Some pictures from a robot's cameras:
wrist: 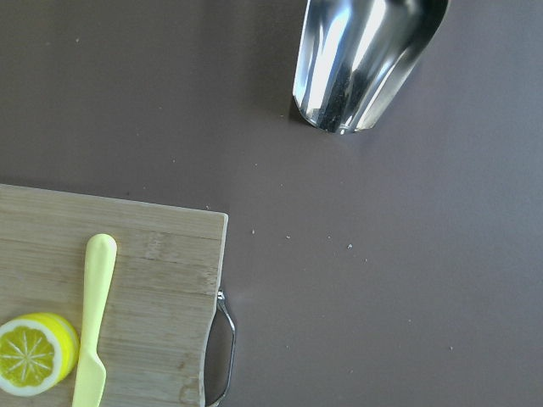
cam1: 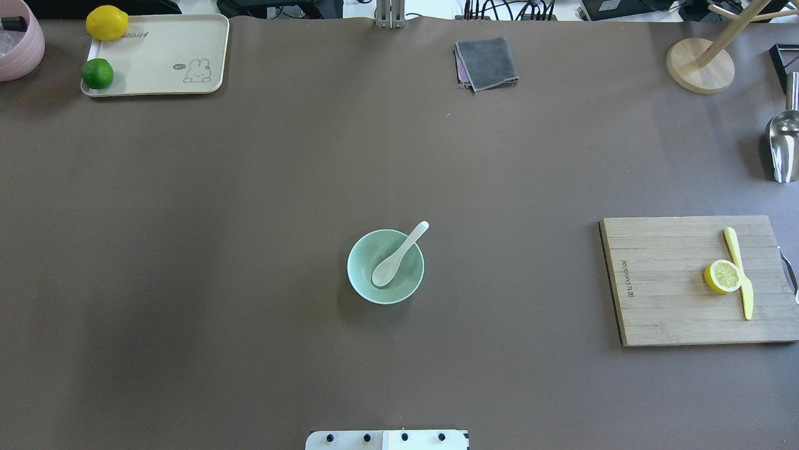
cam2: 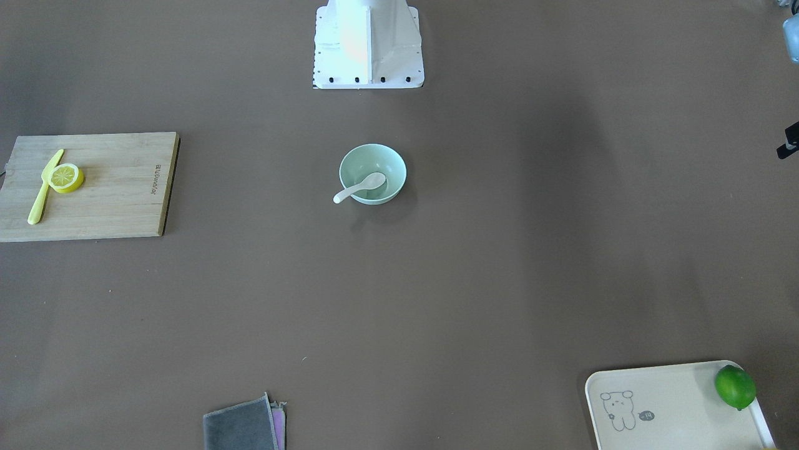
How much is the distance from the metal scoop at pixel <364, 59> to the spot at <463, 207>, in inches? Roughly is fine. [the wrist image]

Looks like 6 in.

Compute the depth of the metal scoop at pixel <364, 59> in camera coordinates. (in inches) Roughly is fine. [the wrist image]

Roughly 12 in from the viewpoint.

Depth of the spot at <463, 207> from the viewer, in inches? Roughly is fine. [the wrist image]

Approximately 13 in.

